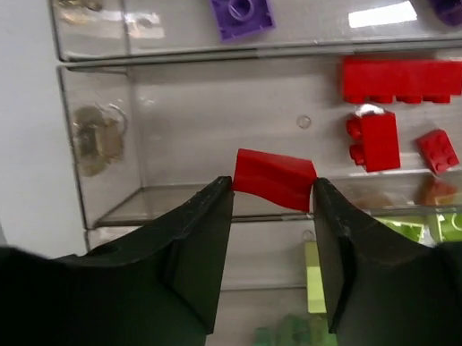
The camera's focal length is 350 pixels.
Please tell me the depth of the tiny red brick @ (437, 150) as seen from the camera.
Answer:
About 0.218 m
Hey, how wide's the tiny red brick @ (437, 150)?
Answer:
About 0.019 m
